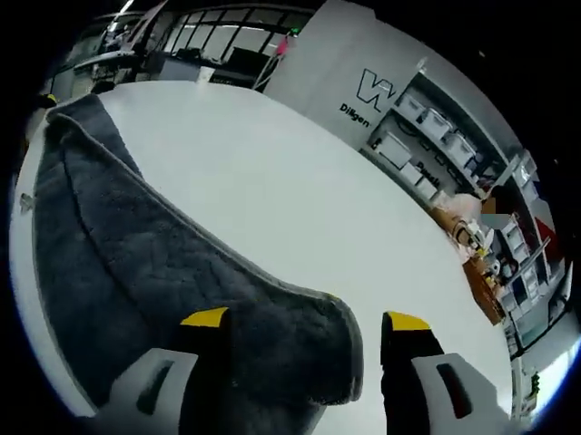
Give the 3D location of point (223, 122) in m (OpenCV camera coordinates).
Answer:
(-0.183, -0.246, 0.384)

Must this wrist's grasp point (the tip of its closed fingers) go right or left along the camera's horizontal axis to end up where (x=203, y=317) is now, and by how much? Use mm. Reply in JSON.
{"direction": "left", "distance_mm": 63}

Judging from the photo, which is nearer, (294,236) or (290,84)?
(294,236)

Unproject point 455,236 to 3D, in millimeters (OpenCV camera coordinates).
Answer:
(890, 60, 841)

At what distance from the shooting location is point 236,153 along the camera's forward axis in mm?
309

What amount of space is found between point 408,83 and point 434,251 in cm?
248.0

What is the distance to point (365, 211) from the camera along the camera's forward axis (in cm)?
41.2

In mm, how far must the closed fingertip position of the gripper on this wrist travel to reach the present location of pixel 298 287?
52

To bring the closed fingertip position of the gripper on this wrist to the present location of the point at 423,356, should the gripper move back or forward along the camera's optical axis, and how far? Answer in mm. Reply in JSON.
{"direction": "back", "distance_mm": 71}

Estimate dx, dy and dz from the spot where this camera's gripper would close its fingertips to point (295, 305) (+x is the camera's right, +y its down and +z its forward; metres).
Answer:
(-0.016, 0.013, 0.027)

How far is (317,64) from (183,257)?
2924mm

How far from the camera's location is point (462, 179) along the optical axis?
191.5cm

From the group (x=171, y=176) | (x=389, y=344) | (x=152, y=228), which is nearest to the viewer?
(x=389, y=344)

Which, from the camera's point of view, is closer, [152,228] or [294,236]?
[152,228]

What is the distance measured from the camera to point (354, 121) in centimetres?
227.0

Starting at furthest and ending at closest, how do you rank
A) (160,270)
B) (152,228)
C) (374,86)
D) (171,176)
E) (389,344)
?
(374,86) → (171,176) → (152,228) → (160,270) → (389,344)

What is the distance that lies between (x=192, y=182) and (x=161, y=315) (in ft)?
0.56

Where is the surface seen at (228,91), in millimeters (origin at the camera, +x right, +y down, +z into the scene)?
(-333, -622, 678)

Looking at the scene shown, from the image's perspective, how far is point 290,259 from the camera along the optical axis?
0.691ft

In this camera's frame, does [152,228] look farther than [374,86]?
No

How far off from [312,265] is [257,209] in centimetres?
9.8

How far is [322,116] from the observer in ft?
7.81

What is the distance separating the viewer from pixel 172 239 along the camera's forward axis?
0.459 ft

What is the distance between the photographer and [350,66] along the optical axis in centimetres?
186.7

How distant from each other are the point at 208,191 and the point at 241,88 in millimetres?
1030

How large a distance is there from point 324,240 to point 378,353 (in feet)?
0.55

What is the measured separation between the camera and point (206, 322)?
8.1cm
